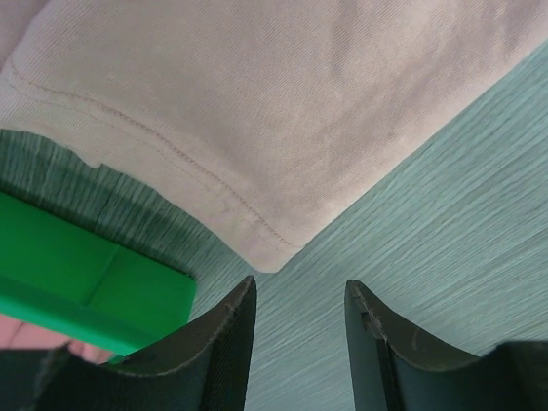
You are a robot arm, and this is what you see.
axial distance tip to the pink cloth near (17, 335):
0.5 inches
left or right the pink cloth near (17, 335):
Left
